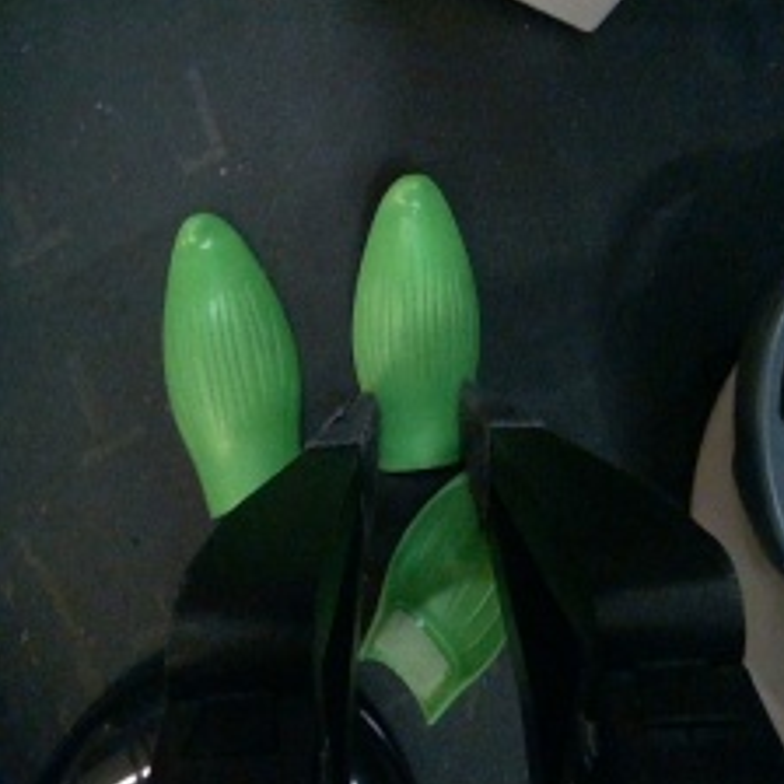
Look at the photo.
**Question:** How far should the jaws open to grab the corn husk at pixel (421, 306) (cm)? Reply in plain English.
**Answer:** The physical width of the corn husk at pixel (421, 306) comes out to 3.0 cm.

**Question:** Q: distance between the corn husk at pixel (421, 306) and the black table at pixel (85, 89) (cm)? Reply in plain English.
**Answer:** The distance separating the corn husk at pixel (421, 306) and the black table at pixel (85, 89) is roughly 9.4 cm.

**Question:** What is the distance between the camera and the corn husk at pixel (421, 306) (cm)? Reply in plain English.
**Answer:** From the viewpoint of this photo, the corn husk at pixel (421, 306) is 13.1 cm away.

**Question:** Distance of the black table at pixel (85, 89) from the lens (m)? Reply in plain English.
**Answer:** The black table at pixel (85, 89) is at a depth of 0.138 m.

